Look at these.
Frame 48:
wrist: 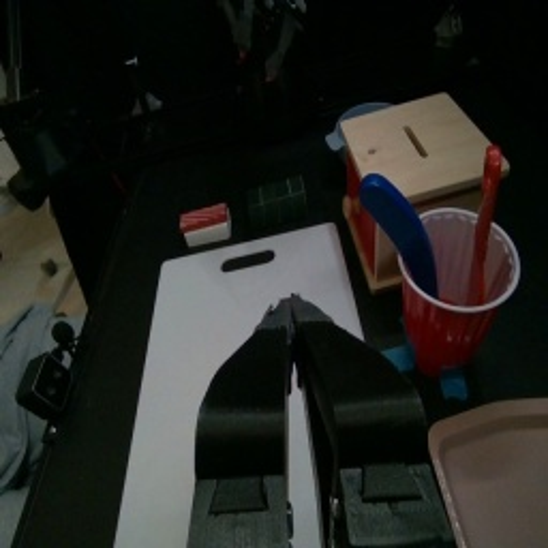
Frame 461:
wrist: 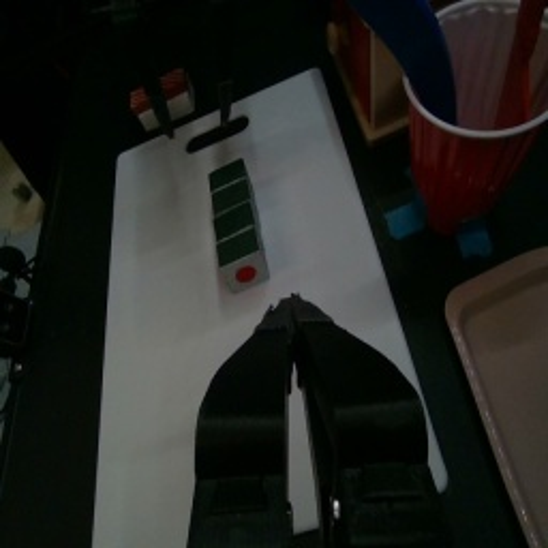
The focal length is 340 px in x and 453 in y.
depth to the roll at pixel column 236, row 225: 29cm
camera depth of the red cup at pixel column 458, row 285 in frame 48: 35cm
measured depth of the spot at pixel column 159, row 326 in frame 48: 45cm
